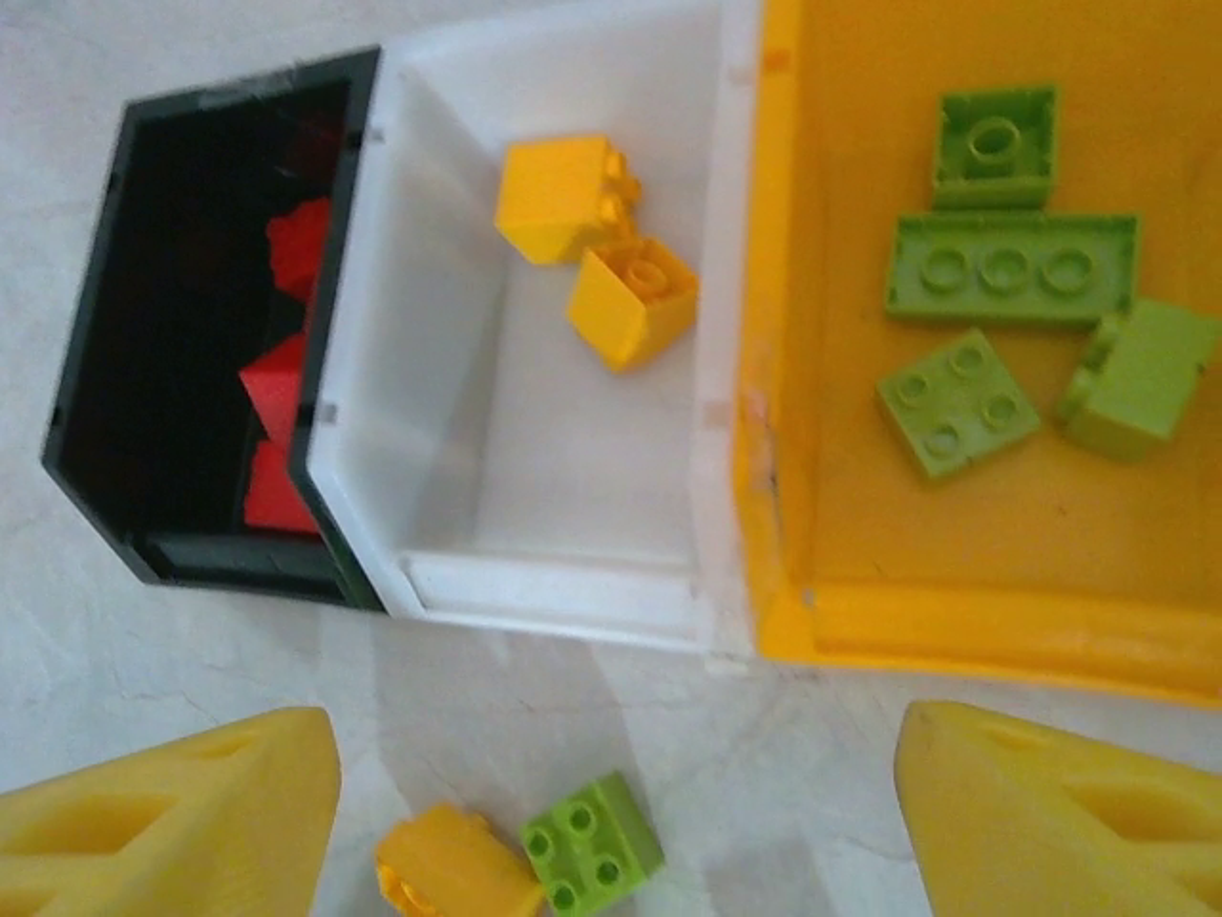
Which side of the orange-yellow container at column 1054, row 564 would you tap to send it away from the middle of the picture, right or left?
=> left
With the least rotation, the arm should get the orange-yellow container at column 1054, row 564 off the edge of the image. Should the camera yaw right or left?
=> left
